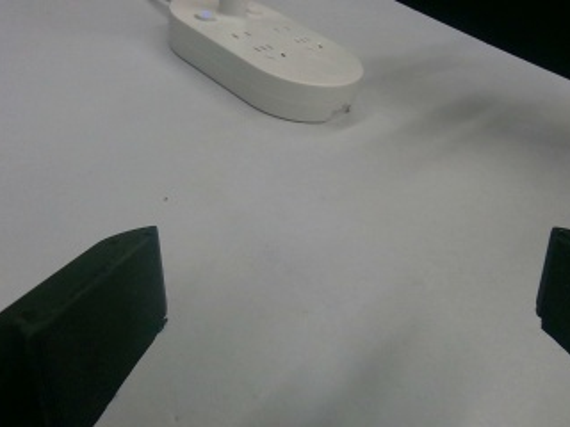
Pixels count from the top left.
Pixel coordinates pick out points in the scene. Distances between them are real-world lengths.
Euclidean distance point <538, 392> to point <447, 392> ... 0.044 meters
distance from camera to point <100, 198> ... 0.197 meters
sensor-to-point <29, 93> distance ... 0.250 meters
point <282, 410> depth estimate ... 0.138 meters
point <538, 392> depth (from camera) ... 0.157 meters
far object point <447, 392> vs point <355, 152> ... point <355, 152>
